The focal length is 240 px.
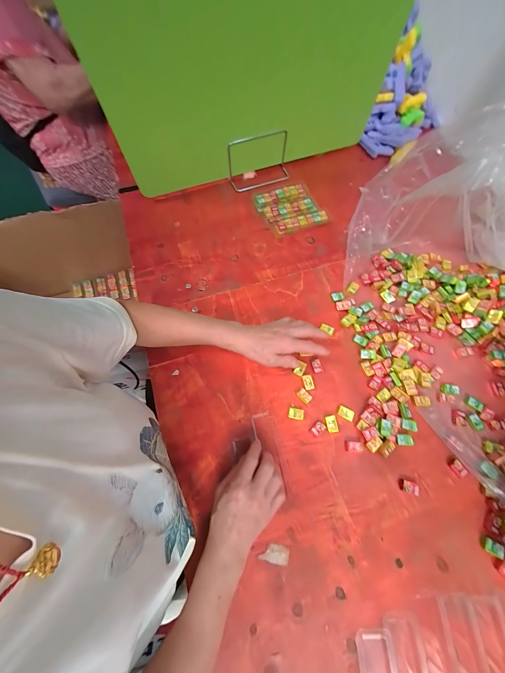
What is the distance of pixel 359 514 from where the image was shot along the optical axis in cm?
35.9

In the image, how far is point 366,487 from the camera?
1.219 ft

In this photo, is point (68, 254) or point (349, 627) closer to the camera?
point (349, 627)

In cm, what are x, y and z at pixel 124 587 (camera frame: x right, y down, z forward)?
(-10.9, 21.4, 20.1)

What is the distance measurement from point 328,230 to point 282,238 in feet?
0.360

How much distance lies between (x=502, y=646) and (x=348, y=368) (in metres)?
0.394

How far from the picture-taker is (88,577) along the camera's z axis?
7.19 inches

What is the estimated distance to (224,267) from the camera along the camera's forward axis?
1.711 feet

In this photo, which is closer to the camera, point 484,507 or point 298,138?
point 484,507

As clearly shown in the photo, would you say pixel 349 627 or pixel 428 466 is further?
pixel 428 466

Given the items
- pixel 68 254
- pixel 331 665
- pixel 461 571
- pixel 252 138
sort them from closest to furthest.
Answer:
pixel 331 665 < pixel 461 571 < pixel 252 138 < pixel 68 254

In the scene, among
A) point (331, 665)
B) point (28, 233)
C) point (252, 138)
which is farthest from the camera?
point (28, 233)

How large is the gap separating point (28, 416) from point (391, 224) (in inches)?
25.39

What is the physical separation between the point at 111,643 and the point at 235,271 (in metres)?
0.510

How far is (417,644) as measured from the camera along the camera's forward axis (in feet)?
1.008

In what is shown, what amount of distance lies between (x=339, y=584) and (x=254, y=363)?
0.338 metres

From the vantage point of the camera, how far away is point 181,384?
0.426 meters

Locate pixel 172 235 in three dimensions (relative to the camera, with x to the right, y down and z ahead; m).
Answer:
(-0.188, -0.238, 0.558)

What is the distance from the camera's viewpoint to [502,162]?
35.7cm

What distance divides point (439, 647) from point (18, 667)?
0.462 metres

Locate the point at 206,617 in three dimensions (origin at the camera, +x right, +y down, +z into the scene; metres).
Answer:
(-0.052, 0.320, 0.269)

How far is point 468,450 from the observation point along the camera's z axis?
38.7cm

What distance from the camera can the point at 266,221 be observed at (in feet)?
1.852
